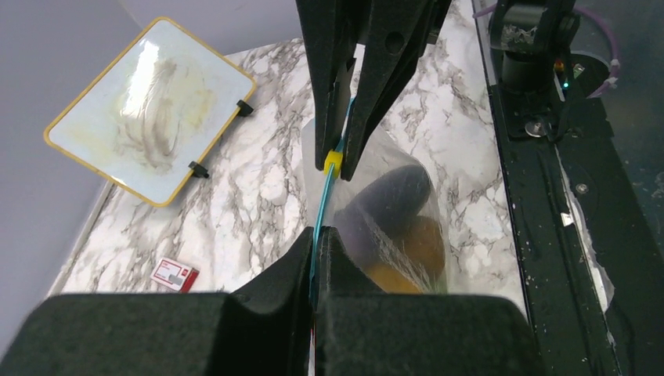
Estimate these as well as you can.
Query: Roughly how far is the point at [428, 121] from the point at [528, 77] in the actual scene in m? Just the number.
Result: 0.140
Query: So how far away from us is the point at [507, 237] in this picture in m? Just the number.
Result: 0.388
Query: Which is nearer to the camera, would you say: the point at [644, 154] or the point at [605, 23]?
Result: point at [644, 154]
Query: How far into the scene is the point at [528, 77], counting from the camera in m? Just the number.
Result: 0.445
Query: From where this photo was taken, how far away is the point at [428, 121] in m? Just the number.
Result: 0.511
